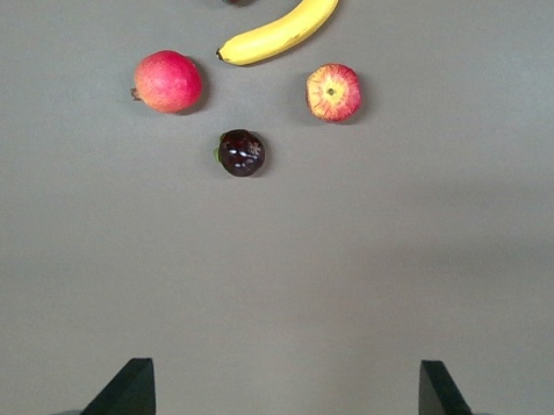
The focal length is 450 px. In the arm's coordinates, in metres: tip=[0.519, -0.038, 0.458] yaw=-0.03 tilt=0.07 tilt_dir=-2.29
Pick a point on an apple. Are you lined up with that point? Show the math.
Apple: at (332, 86)
Where the gripper would land: (322, 210)
Error right in the picture ~ 0.017 m
Error up in the picture ~ 0.159 m
Picture right, in the arm's axes = (cos(yaw), sin(yaw)) = (cos(-0.03), sin(-0.03)) = (1.000, -0.030)
Picture up, in the arm's axes = (-sin(yaw), cos(yaw)) = (0.030, 1.000)
Move = error right * picture right + error up * picture up = 0.017 * (1.000, -0.030) + 0.159 * (0.030, 1.000) = (0.022, 0.158) m
Target = tip + move = (0.519, -0.038) + (0.022, 0.158) = (0.541, 0.120) m
Distance to move = sqrt(0.022**2 + 0.158**2) = 0.160 m
Lined up (within 0.02 m)? 0.160 >= 0.02, so no
